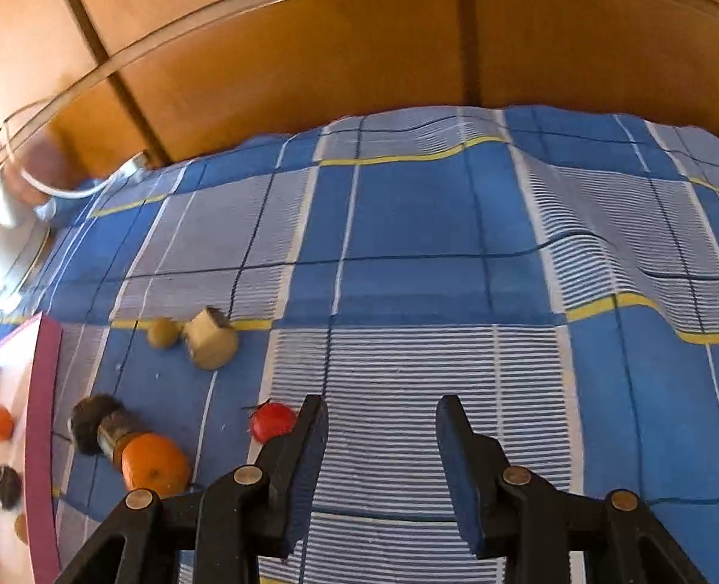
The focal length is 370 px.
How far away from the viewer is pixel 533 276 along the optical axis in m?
0.209

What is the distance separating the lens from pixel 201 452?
0.643 feet

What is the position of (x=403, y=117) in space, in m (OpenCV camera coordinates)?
(0.041, -0.173, 0.336)

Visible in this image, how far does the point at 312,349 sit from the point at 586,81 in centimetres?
37.3

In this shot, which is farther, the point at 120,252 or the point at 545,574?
the point at 120,252

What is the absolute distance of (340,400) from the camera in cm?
19.8

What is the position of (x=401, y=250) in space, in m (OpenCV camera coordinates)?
(0.028, -0.028, 0.245)

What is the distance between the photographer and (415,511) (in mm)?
155

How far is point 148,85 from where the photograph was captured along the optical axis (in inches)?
13.12

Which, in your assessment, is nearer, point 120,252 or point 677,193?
point 677,193

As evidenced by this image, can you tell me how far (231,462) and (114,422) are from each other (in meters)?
0.082

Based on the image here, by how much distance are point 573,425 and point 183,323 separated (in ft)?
0.864

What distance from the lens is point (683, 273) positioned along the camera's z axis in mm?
185

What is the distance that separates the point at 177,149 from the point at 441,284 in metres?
0.388

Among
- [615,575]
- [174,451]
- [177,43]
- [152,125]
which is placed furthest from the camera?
[152,125]

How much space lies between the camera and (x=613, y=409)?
0.497ft

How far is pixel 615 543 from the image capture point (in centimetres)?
4.8

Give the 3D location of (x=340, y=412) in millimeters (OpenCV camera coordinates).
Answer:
(-11, 65, 194)

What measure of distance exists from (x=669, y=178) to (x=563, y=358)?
0.216 meters

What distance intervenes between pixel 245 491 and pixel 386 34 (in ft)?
1.196

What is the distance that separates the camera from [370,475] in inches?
6.70

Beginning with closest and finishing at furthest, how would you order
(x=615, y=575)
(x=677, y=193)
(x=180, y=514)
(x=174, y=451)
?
(x=615, y=575)
(x=180, y=514)
(x=174, y=451)
(x=677, y=193)
